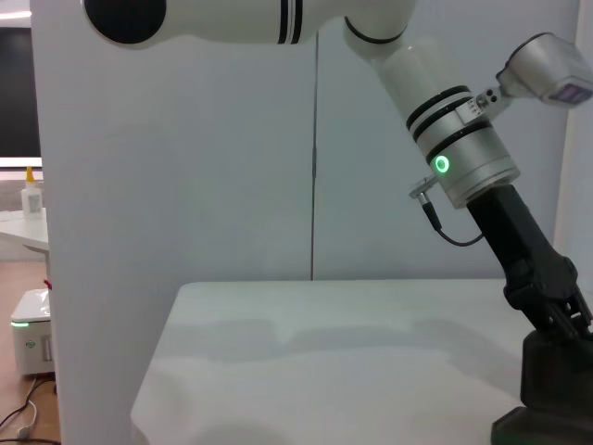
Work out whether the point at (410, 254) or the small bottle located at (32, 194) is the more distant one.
The small bottle located at (32, 194)
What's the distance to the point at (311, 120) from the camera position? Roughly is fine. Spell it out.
Thirty-three inches
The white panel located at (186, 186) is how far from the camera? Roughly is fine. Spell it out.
Thirty-three inches
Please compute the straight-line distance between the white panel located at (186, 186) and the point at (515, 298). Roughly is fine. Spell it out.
Twenty-one inches
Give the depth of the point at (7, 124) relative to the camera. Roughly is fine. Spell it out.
One hundred six inches
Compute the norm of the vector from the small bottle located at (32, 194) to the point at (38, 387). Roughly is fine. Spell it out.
Thirty-one inches
